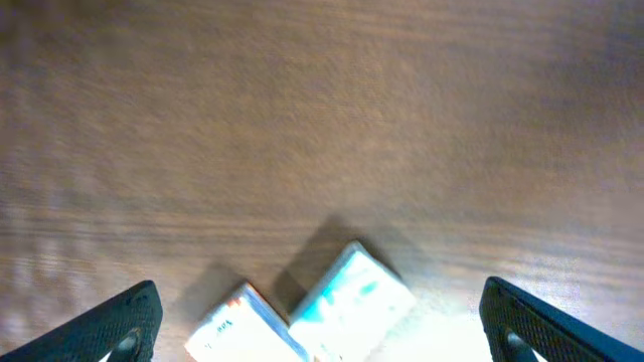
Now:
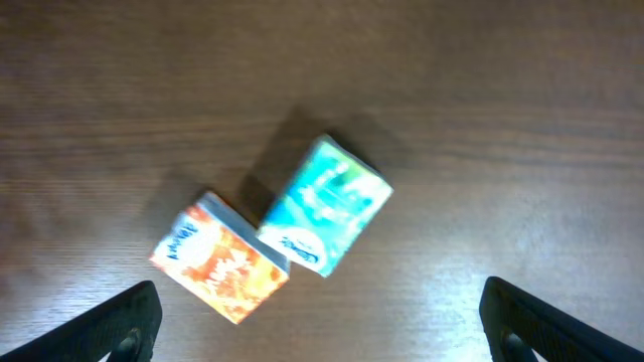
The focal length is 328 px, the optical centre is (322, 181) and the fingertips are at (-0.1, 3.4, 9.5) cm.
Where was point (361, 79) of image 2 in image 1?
[390, 197]
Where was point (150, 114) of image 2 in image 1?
[205, 211]
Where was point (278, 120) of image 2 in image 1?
[316, 225]
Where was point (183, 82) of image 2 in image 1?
[238, 187]
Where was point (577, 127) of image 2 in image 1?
[573, 248]
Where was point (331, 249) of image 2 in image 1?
[356, 348]
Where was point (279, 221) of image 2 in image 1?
[310, 319]
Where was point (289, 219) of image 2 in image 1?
[320, 318]
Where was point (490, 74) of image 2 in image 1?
[498, 200]
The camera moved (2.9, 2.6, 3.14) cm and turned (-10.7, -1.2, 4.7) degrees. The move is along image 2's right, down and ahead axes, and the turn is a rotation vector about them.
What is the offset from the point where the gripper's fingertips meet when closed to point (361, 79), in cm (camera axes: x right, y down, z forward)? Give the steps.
In image 1: (390, 197)
Lens distortion: small
With the camera's turn undone = (390, 197) rotated by (10.7, 1.2, -4.7) degrees = (396, 129)
Shift in y = 129 - 79 = 50 px
Pixels from centre = 129 - 181 = -52 px
Depth = (focal length * move down - pixels from centre * move ahead) / shift = (328 * 2.6 - (-52) * 3.14) / 50 = (852.8 - (-163.28)) / 50 = 1016.08 / 50 = 20.3 cm
Right of the camera = (x - centre x) * depth / focal length = (361 - 322) * 20.3 / 328 = 2.4 cm
Down from the camera = (y - centre y) * depth / focal length = (79 - 181) * 20.3 / 328 = -6.3 cm
From the fingertips = (right, down, depth) - fingertips = (2.4, -6.3, 20.3) - (-0.1, 3.4, 9.5) = (2.5, -9.7, 10.8) cm
Between the fingers? no
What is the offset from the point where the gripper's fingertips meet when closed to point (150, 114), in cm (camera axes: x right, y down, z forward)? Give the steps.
In image 1: (205, 211)
Lens distortion: small
With the camera's turn undone = (205, 211) rotated by (10.7, 1.2, -4.7) degrees = (213, 159)
Shift in x = 213 - 150 = 63 px
Pixels from centre = 213 - 322 = -109 px
Depth = (focal length * move right - pixels from centre * move ahead) / shift = (328 * 2.9 - (-109) * 3.14) / 63 = (951.2 - (-342.26)) / 63 = 1293.46 / 63 = 20.5 cm
Right of the camera ~ -10.9 cm
Down from the camera ~ -4.3 cm
From the fingertips = (right, down, depth) - fingertips = (-10.9, -4.3, 20.5) - (-0.1, 3.4, 9.5) = (-10.8, -7.7, 11.0) cm
Between the fingers? no
